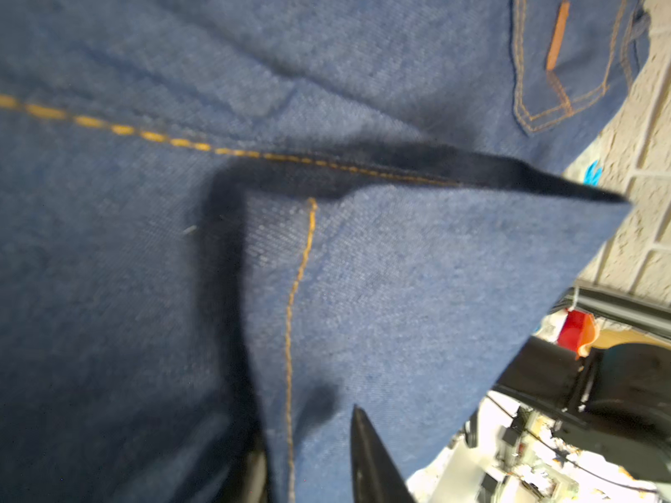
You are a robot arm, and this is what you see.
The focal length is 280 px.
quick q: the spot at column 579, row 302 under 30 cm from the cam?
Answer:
nope
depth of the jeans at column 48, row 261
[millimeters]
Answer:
44
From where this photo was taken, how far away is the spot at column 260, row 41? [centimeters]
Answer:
6.0
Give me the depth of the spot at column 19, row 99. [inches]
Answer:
1.5
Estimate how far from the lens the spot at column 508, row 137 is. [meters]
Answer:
0.163
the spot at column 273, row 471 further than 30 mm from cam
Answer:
yep
